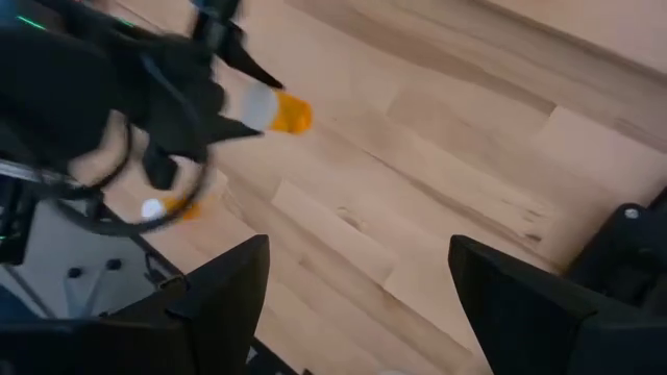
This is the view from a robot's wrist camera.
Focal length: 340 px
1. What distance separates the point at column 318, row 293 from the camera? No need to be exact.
~46cm
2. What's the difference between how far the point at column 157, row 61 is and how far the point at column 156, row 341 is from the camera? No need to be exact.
~16cm
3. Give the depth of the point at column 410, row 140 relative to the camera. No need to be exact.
~40cm
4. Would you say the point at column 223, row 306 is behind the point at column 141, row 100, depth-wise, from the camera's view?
no
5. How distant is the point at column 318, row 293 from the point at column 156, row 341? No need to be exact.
~43cm
